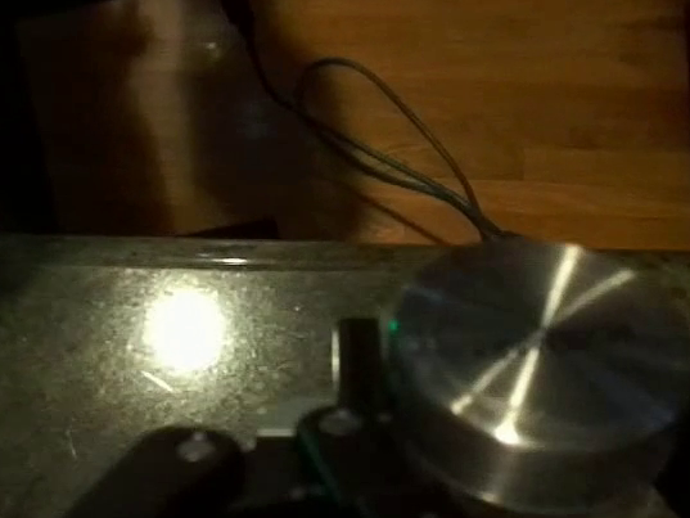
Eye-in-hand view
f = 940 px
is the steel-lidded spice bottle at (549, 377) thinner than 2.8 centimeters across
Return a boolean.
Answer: false
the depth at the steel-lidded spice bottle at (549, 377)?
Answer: 13.2 centimeters
